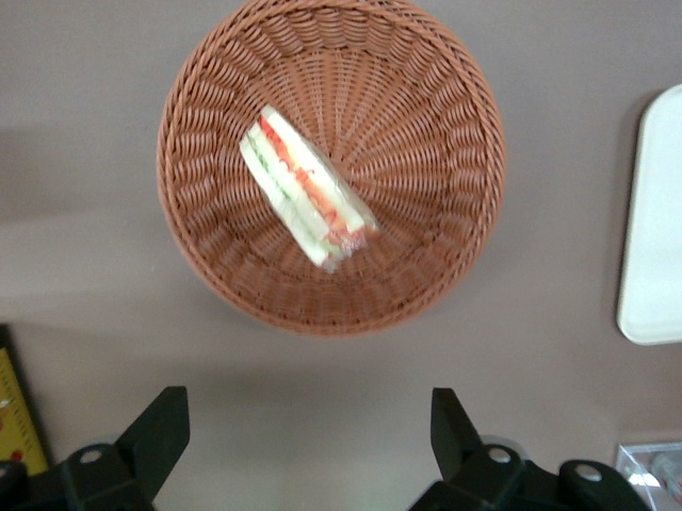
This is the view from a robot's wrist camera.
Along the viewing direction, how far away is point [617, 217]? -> 41.8 cm
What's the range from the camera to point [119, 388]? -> 47.1 cm
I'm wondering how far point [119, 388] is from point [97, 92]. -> 31.7 cm
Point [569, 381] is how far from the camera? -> 47.9 cm
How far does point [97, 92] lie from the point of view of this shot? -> 37.3 cm
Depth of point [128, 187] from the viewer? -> 40.1 cm
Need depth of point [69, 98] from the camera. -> 37.5 cm
